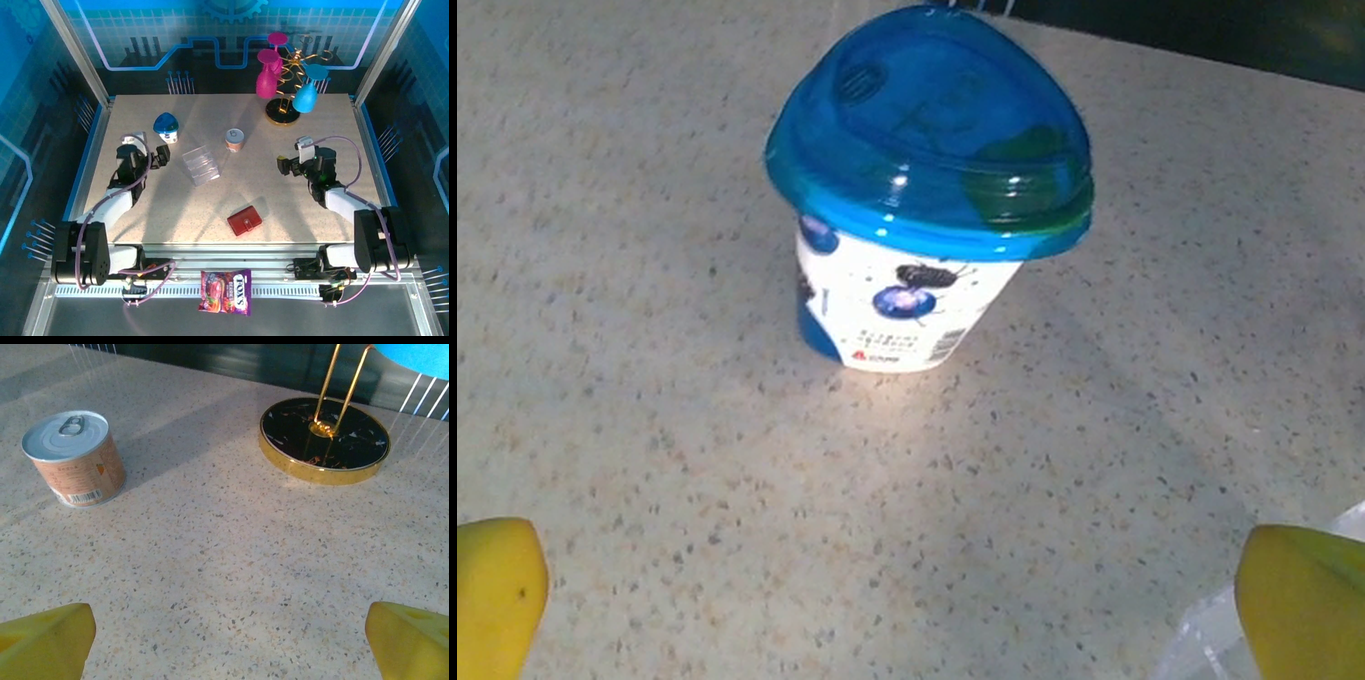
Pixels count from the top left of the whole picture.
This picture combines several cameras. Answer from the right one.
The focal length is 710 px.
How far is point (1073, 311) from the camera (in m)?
0.316
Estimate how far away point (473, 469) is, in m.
0.223
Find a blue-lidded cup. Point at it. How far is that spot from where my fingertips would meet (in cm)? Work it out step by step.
Where the fingertips would meet: at (887, 561), depth ≈ 9.3 cm
Blue-lidded cup: at (924, 195), depth ≈ 19.2 cm
Forward = object depth - fingertip depth = 19.2 - 9.3 = 9.9 cm
Right of the fingertips ≈ 1.1 cm
Down from the fingertips ≈ -6.3 cm
Distance = √(forward² + right² + down²) = √(9.9² + 1.1² + (-6.3)²) = 11.8 cm
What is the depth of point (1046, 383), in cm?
28.9
